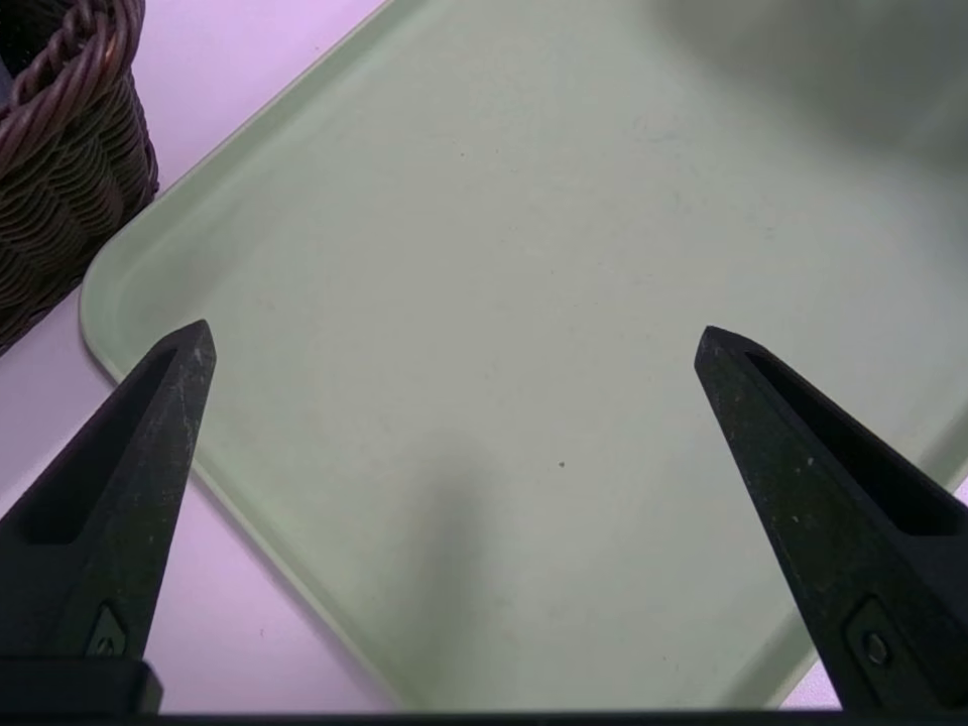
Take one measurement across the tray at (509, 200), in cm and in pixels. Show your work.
Actual size: about 25.2 cm
Edges: (324, 617), (753, 94)
Apparent size = sqrt((753 - 324)^2 + (617 - 94)^2) = 676 px
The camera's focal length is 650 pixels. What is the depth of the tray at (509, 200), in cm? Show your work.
Distance = focal length * actual size / apparent size = 650 * 25.2 / 676 = 24.2 cm
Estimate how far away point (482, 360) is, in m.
0.233
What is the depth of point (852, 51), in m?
0.252
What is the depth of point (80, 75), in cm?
17.0
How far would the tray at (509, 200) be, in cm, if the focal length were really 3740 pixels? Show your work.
Distance = focal length * actual size / apparent size = 3740 * 25.2 / 676 = 139.4 cm
